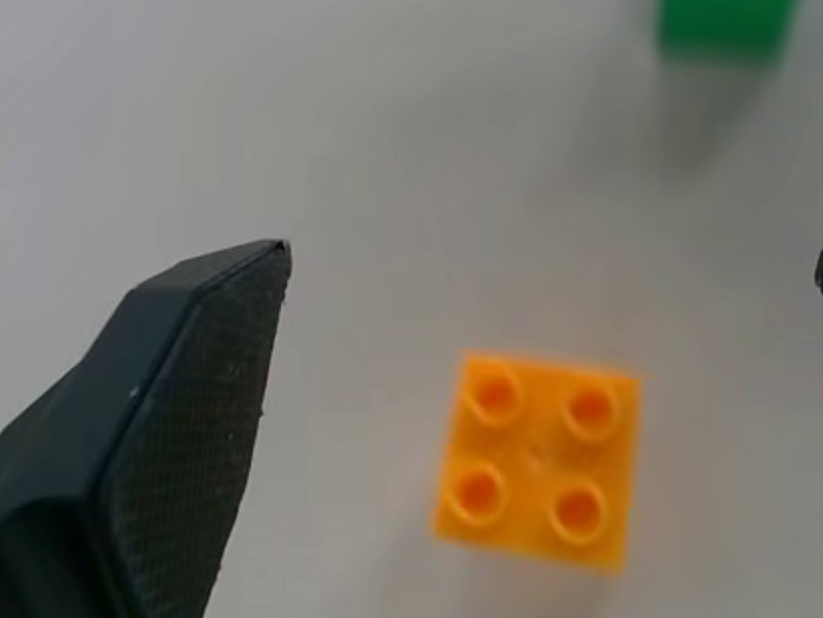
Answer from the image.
(1) Does the orange cube at pixel (538, 462) fit in 60 millimetres of space side to side?
Solution: Yes
(2) How far away from the viewer does the orange cube at pixel (538, 462) sit? A rough figure will do.
Solution: The camera is 136 millimetres from the orange cube at pixel (538, 462).
